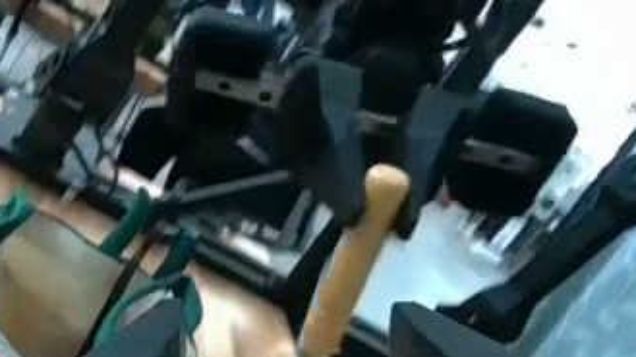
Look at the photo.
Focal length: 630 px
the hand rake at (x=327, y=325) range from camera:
27.1 cm.
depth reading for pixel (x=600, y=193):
86.7 cm.
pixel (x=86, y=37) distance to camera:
64.9 cm.
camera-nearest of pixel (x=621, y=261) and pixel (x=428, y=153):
Pixel (x=428, y=153).
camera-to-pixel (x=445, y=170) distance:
29.7 cm.
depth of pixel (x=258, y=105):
31.0 cm.
